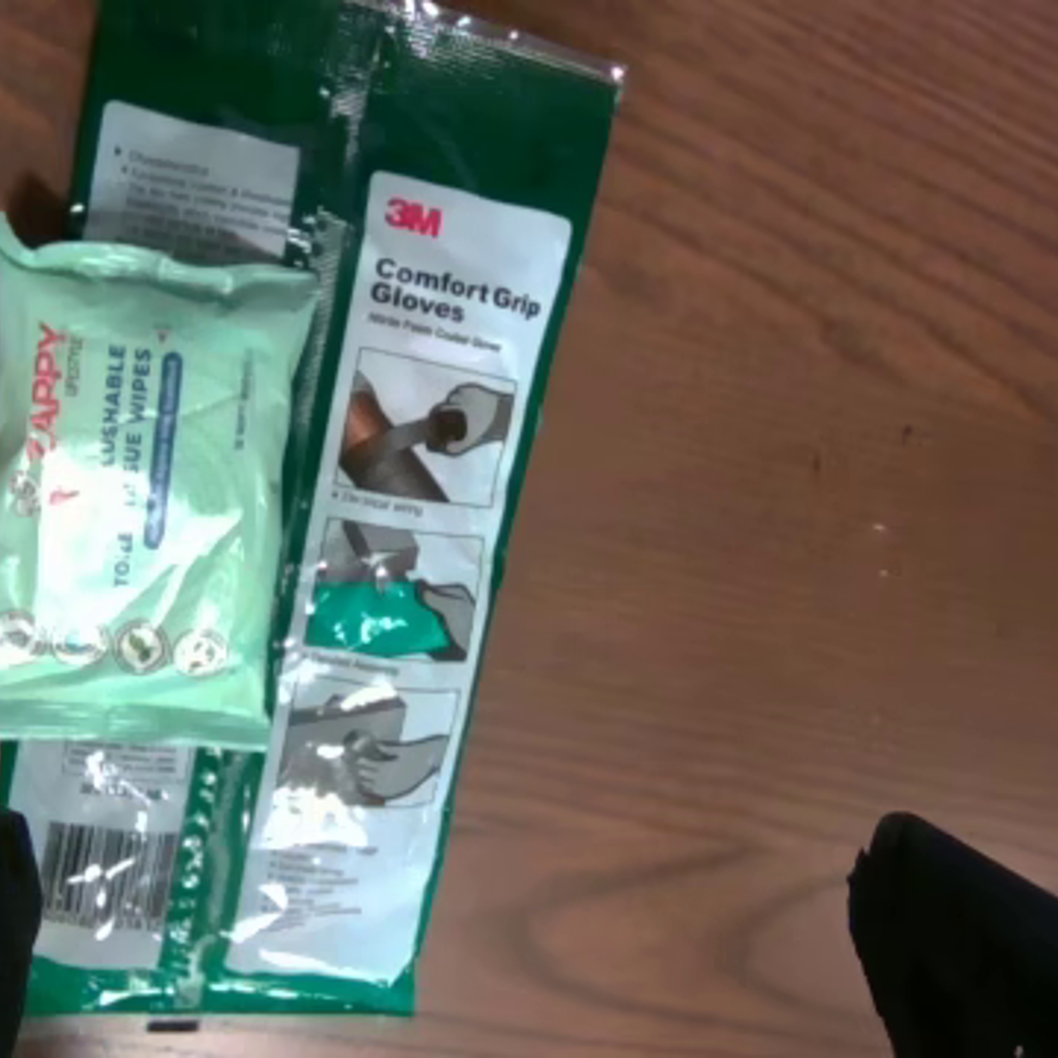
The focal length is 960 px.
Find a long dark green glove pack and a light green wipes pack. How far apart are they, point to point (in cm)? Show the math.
Long dark green glove pack: at (357, 142), depth ≈ 25.0 cm
Light green wipes pack: at (148, 342), depth ≈ 22.5 cm
Difference across the image ≈ 7.4 cm
Depth difference = 25.0 - 22.5 = 2.5 cm
Straight-line distance = √(difference across the image² + depth difference²) = √(7.4² + 2.5²) = 7.8 cm
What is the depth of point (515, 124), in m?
0.26
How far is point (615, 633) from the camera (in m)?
0.32
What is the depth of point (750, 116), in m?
0.29
